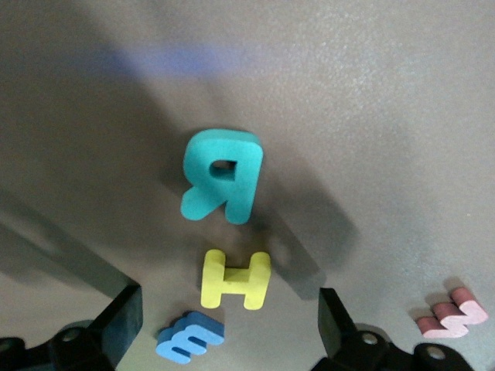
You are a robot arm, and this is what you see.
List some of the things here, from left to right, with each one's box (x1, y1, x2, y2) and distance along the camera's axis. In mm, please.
1. blue foam letter M: [181, 129, 263, 224], 106 mm
2. yellow foam letter H: [201, 249, 271, 310], 133 mm
3. pink foam letter: [416, 288, 488, 339], 159 mm

